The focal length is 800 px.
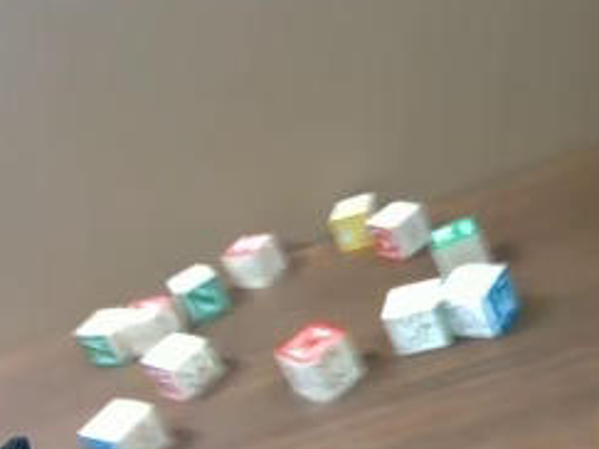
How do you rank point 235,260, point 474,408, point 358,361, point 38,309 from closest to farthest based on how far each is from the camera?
point 474,408
point 358,361
point 235,260
point 38,309

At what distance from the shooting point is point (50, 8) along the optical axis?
59.8 cm

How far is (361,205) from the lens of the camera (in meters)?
0.601

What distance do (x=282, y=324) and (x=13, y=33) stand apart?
287 millimetres

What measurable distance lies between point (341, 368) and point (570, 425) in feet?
0.464

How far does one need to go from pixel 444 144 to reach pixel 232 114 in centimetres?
16.4

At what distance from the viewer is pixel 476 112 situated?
0.603 meters

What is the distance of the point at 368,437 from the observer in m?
0.411

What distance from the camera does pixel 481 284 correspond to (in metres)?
0.434

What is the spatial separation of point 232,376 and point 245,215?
169mm

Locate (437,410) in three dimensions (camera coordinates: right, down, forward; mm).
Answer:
(71, 95, 406)

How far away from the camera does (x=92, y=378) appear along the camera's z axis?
61.1cm

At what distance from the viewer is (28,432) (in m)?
0.580

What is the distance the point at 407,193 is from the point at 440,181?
0.091ft

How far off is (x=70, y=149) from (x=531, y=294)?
1.228ft

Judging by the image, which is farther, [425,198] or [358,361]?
[425,198]

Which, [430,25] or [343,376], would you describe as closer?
[343,376]

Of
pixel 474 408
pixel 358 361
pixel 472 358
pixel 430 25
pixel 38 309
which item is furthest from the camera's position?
pixel 38 309

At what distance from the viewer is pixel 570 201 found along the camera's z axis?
53.6 centimetres

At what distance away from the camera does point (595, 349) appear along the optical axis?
1.290 feet

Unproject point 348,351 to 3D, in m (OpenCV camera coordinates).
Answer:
(0.030, 0.071, 0.456)

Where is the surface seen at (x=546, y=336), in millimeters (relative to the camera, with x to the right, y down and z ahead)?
(133, 61, 419)

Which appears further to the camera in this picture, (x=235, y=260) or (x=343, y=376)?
(x=235, y=260)
